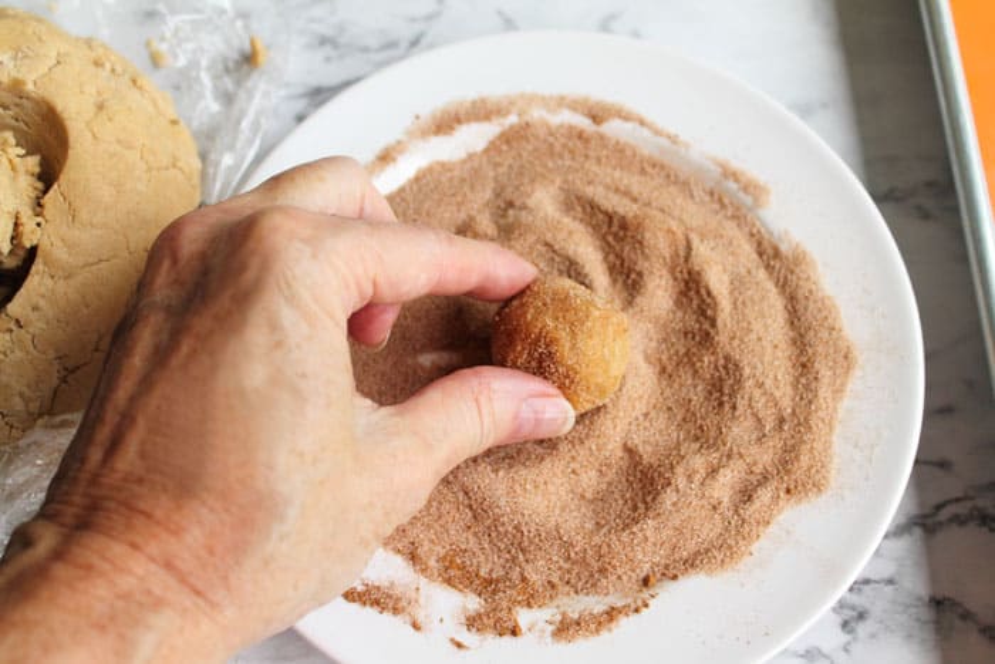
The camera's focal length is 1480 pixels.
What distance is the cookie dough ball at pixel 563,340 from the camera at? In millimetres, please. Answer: 353
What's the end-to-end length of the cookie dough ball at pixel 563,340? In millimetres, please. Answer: 33
